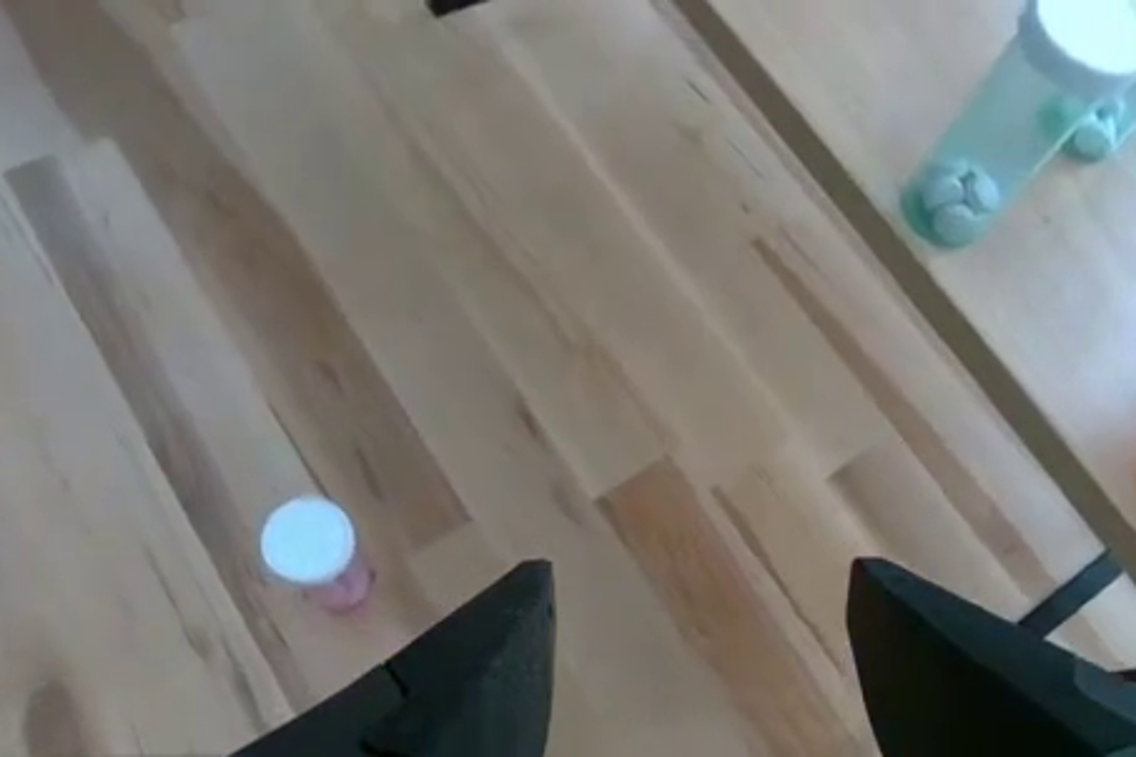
1. What would you say the width of the white cap located at (307, 537) is?
2.7 centimeters
